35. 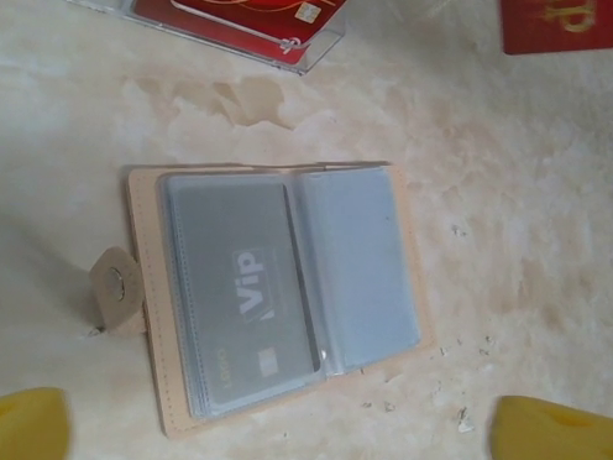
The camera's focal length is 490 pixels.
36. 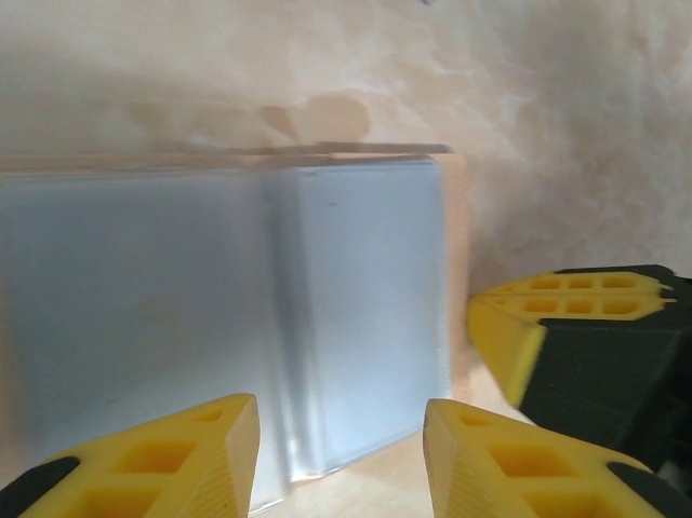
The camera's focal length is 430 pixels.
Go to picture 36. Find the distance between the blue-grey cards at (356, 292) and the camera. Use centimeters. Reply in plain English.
The distance between the lens and the blue-grey cards at (356, 292) is 13.5 cm.

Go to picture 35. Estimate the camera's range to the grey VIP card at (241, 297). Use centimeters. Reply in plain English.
The grey VIP card at (241, 297) is at a depth of 19.8 cm.

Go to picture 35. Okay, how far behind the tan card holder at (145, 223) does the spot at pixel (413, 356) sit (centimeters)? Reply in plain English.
The distance from the camera to the spot at pixel (413, 356) minus the distance to the tan card holder at (145, 223) comes out to 8.6 cm.

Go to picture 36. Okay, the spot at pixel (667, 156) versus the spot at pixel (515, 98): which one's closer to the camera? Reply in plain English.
Looking at the spot at pixel (667, 156) and the spot at pixel (515, 98), what sits nearer the lens is the spot at pixel (515, 98).

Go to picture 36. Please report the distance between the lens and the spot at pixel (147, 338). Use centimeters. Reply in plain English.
From the lens, the spot at pixel (147, 338) is about 10.7 cm away.

